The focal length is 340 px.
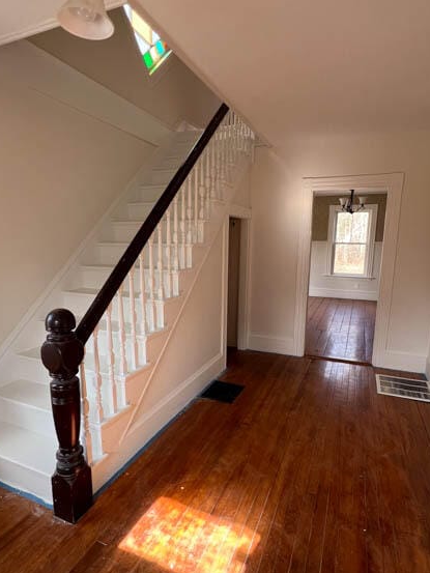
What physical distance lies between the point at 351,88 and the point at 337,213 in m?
6.19

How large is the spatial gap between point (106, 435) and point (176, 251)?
1.30 m

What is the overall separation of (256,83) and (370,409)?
264 centimetres

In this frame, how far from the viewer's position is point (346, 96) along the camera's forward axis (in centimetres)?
257

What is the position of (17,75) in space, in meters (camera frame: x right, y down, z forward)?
(-1.28, -1.37, 2.26)

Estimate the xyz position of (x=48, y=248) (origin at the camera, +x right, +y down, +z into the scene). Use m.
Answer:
(-1.24, -0.28, 2.54)

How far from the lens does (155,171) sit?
350cm

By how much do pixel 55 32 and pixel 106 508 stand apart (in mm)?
3209

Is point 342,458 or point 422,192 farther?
point 422,192

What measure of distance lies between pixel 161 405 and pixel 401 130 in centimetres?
332

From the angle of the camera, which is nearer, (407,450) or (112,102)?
(407,450)

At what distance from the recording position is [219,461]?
6.94ft

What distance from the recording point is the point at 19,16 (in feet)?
5.41

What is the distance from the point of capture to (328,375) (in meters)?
3.50

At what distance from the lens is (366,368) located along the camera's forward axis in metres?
3.69

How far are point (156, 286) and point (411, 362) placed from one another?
2838 mm

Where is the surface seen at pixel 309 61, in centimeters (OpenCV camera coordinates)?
(56, -133, 207)

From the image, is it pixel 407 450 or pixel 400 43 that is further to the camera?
pixel 407 450

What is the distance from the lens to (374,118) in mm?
3011

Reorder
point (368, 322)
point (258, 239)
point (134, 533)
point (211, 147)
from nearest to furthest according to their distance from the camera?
point (134, 533)
point (211, 147)
point (258, 239)
point (368, 322)

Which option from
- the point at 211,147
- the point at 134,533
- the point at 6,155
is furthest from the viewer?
the point at 211,147

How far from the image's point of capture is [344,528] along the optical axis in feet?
5.30

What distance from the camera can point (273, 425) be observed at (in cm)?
255
